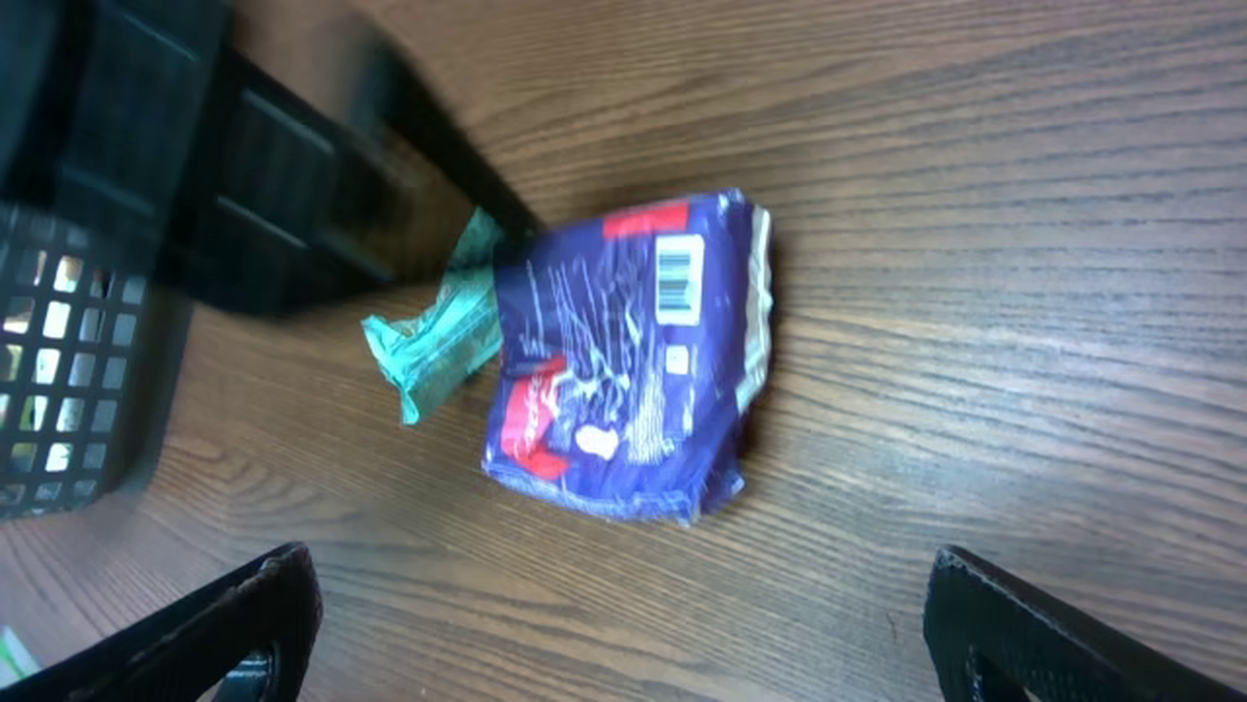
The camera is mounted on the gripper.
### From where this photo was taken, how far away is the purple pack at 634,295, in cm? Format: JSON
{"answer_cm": 26.0}

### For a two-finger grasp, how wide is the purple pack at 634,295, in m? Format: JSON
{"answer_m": 0.123}

